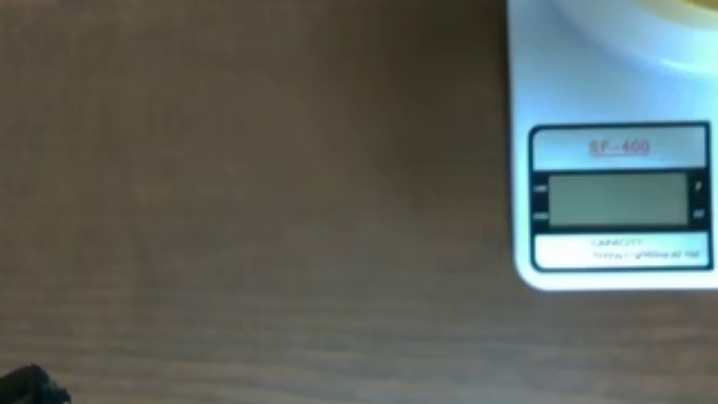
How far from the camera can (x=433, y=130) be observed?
293 millimetres

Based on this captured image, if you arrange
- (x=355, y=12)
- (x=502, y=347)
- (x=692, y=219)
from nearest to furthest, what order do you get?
(x=692, y=219) → (x=502, y=347) → (x=355, y=12)

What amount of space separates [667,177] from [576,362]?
7.9 centimetres

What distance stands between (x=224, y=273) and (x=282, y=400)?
55mm

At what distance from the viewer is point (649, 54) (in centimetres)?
24.8

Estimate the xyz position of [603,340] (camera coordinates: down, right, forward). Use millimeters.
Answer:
(53, 94, 276)

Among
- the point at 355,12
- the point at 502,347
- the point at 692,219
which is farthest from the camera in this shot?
the point at 355,12

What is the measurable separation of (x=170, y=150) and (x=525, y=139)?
146 millimetres

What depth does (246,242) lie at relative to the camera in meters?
0.300

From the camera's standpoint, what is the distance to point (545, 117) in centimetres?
26.5

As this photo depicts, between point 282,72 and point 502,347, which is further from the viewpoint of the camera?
point 282,72

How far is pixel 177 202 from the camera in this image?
0.305 metres

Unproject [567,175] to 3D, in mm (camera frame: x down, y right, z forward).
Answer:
(-10, 78, 264)

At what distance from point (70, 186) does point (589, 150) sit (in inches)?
8.36

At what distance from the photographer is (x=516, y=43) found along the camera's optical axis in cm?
26.9

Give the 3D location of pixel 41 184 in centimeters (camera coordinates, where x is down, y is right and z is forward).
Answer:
(-0.8, -13.3, 31.5)

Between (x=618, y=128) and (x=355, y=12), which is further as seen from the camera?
(x=355, y=12)

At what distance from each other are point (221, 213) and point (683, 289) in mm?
182

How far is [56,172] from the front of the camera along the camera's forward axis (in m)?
0.314

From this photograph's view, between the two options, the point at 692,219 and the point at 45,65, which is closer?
the point at 692,219

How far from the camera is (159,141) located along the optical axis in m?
0.309

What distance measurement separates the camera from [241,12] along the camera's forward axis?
0.309 meters

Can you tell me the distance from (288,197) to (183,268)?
5.1 cm
